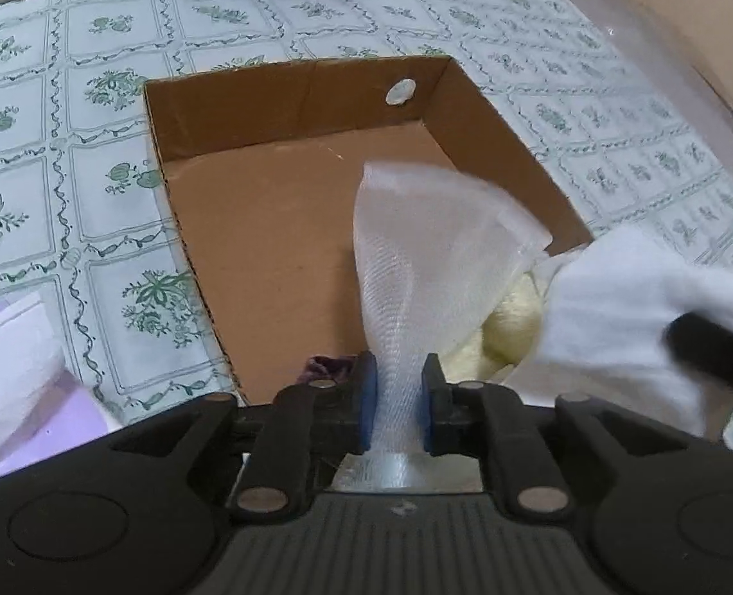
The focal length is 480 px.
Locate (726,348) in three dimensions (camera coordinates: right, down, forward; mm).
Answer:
(118, 21, 126)

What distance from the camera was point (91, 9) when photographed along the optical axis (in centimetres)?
31.1

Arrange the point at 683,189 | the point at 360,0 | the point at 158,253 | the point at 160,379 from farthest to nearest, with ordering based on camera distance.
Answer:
the point at 683,189, the point at 360,0, the point at 158,253, the point at 160,379

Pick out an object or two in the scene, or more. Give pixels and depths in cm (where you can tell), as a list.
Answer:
- sheer white mesh cloth (416,251)
- green floral-print cloth (31,129): 24.8 cm
- open brown cardboard box (262,226): 27.2 cm

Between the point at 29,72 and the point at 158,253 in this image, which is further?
the point at 29,72

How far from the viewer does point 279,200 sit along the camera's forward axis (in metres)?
0.284

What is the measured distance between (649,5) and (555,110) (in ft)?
2.675

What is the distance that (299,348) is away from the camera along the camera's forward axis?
0.245 meters

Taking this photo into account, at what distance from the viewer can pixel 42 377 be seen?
0.402 feet

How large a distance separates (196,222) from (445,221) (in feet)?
0.512

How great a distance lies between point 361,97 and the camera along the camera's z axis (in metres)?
0.306

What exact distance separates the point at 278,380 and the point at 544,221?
188mm

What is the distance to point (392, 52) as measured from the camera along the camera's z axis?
1.327ft

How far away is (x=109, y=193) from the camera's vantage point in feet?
0.820

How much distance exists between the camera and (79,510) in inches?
2.22

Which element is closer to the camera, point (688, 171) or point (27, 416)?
point (27, 416)

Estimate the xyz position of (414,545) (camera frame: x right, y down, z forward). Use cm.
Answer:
(0.5, 3.2, 5.6)
